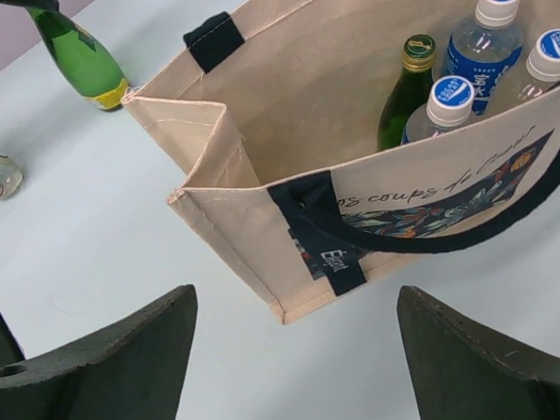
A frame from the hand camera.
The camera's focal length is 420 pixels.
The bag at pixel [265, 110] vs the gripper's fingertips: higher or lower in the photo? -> Higher
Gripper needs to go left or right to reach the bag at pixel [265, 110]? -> Left
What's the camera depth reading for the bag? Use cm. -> 37.6 centimeters
